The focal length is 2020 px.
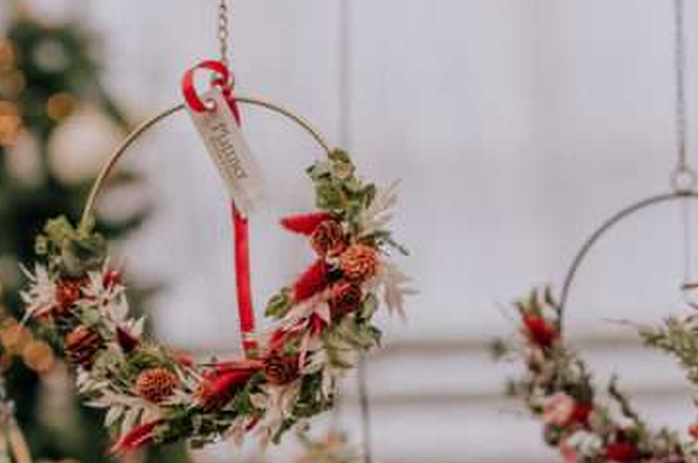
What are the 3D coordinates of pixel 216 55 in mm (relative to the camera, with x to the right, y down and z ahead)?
(-491, -652, 7487)

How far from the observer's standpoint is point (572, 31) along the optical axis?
24.6 ft

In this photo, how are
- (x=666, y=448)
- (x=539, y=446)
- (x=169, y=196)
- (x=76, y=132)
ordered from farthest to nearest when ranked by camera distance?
(x=539, y=446) > (x=169, y=196) > (x=76, y=132) > (x=666, y=448)

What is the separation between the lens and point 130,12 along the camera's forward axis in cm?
768

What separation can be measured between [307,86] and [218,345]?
2.00 m

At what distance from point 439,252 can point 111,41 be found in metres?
2.80

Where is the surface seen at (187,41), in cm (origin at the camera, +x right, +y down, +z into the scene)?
(-62, -72, 772)

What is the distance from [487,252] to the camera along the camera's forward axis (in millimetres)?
8854

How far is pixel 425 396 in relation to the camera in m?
9.58

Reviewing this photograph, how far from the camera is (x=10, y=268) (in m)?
5.26

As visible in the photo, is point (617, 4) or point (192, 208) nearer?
point (617, 4)

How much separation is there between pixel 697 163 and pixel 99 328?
19.4 ft

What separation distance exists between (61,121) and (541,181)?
10.9ft

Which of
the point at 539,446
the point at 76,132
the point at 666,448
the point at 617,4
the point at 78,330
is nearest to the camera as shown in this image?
the point at 78,330

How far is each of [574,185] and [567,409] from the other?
5.07 m

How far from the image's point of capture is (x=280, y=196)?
8864 mm

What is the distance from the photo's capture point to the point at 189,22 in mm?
7642

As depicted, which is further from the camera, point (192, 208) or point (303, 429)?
point (192, 208)

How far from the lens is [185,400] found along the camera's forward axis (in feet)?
7.91

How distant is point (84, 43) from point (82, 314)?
3099mm

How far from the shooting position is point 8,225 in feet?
17.1

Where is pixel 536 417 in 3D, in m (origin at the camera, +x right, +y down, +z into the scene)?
(0.30, 0.30, 3.30)

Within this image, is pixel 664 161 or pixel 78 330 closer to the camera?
pixel 78 330
